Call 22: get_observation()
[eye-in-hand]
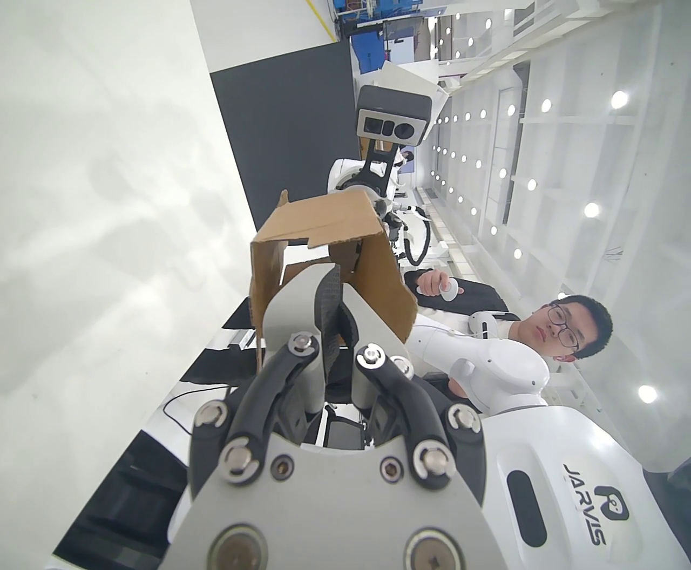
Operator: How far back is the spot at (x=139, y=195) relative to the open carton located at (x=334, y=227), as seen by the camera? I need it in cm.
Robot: About 17.4 centimeters.
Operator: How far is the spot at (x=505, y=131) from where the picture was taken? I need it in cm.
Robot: About 567.8 centimeters.
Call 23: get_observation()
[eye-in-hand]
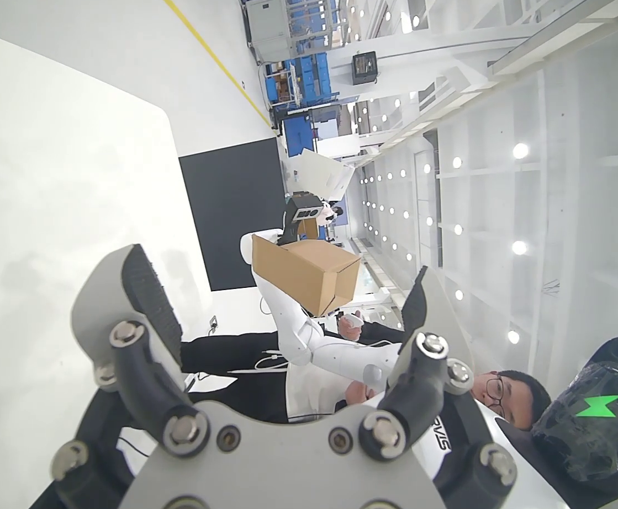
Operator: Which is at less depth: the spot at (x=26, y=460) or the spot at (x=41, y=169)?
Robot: The spot at (x=26, y=460).
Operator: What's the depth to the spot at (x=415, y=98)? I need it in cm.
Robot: About 639.4 centimeters.
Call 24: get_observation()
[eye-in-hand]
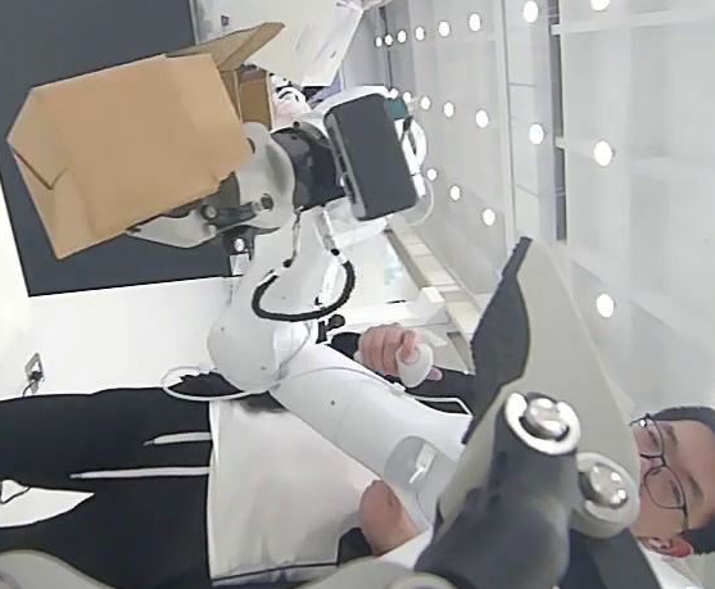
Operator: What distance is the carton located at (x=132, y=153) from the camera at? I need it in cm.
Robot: About 30.3 centimeters.
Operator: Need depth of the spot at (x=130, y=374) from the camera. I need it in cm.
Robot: About 335.8 centimeters.
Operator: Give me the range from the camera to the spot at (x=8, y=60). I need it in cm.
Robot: About 113.7 centimeters.
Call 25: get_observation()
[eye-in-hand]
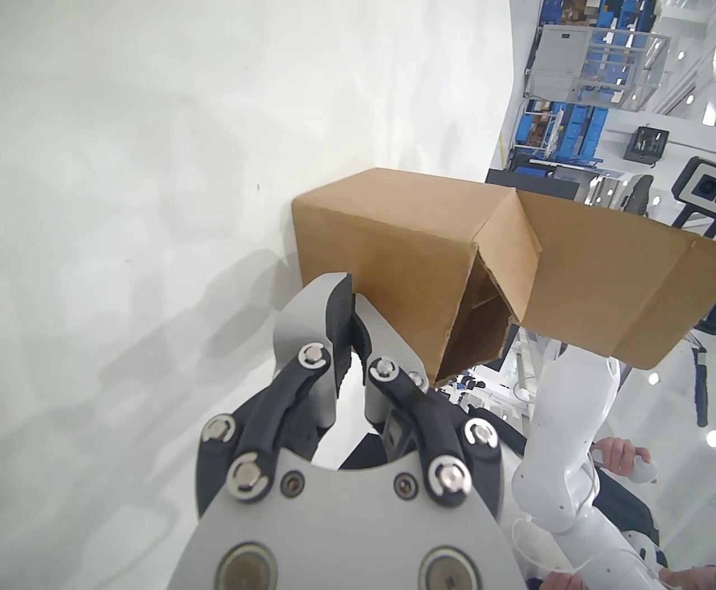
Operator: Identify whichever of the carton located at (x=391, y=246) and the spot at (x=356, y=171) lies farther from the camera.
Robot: The spot at (x=356, y=171).
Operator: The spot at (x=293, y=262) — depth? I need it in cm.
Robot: About 13.2 centimeters.
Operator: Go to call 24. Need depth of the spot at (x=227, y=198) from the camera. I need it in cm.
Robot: About 37.3 centimeters.
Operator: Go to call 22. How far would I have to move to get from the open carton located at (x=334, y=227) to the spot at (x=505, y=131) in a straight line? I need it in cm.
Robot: About 761.0 centimeters.
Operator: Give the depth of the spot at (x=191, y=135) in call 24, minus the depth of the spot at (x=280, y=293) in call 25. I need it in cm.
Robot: 19.7 centimeters.
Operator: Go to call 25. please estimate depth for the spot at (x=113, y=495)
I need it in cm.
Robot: About 8.8 centimeters.
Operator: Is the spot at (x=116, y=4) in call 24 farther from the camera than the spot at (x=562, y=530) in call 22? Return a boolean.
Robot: True
